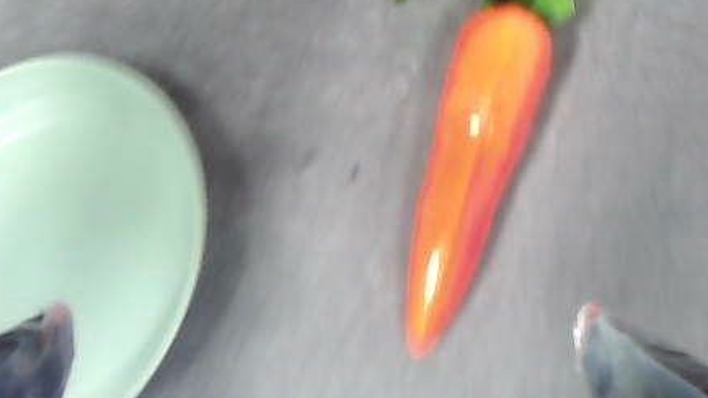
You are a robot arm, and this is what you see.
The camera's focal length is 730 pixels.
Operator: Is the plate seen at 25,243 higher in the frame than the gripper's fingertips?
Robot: yes
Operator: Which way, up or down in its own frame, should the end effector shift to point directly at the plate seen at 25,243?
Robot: down
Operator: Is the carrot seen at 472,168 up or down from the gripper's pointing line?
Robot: down
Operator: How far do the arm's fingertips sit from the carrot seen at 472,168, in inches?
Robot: 6.7 inches
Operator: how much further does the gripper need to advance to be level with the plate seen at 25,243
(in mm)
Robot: 227 millimetres
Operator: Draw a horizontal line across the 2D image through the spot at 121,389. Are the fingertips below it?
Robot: no
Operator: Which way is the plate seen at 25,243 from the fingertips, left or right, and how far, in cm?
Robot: left by 15.6 centimetres
